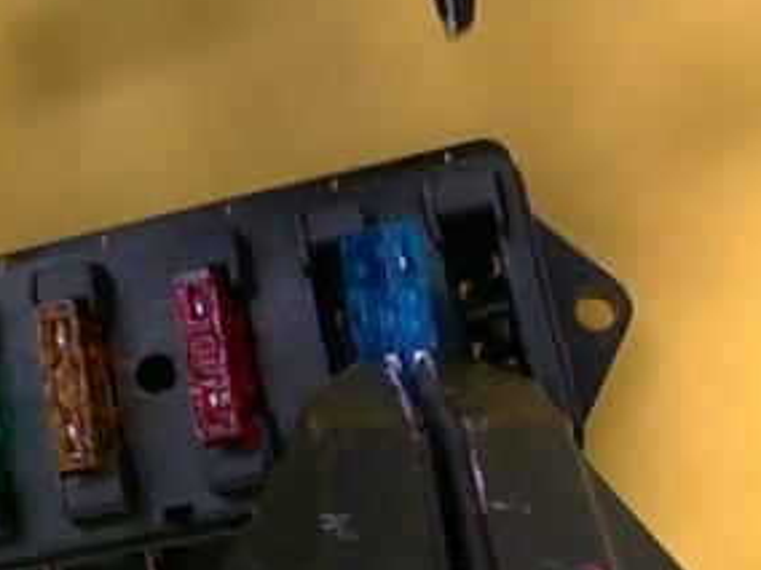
Determine the length of the red fuse at (x=213, y=314).
a) 0.080 metres b) 0.020 metres c) 0.040 metres d) 0.158 metres
Answer: b
Tell me the distance from the camera to the fuse box.
a) 0.035 metres b) 0.018 metres c) 0.124 metres d) 0.066 metres
Answer: c
How much distance lies between the fuse box at (x=44, y=426) and the blue fuse at (x=384, y=260), point to point?
a) 0.128 metres b) 0.026 metres c) 0.076 metres d) 0.045 metres
Answer: d
